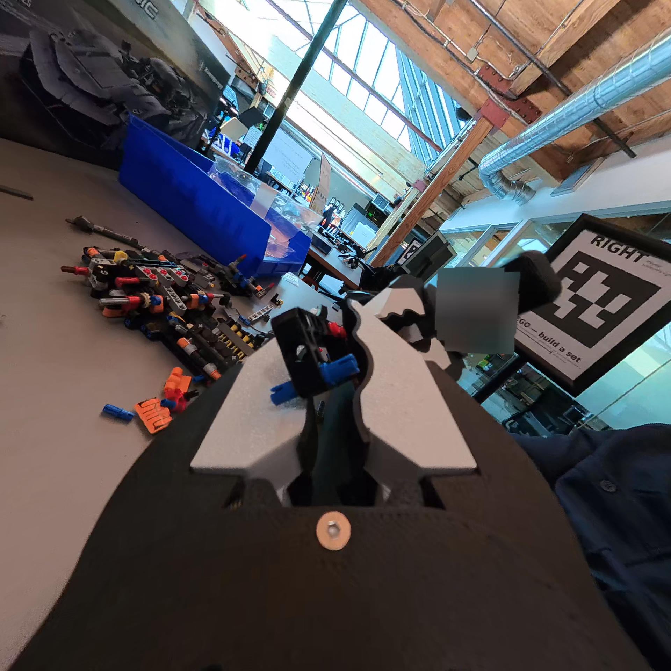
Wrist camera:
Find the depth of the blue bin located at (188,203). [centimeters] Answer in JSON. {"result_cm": 44.4}
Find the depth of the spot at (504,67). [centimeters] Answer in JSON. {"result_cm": 330.4}
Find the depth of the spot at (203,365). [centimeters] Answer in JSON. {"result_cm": 22.9}
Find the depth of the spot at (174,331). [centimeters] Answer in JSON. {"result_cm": 24.9}
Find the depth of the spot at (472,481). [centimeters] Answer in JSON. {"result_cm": 6.1}
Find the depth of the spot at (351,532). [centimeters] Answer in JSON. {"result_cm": 4.9}
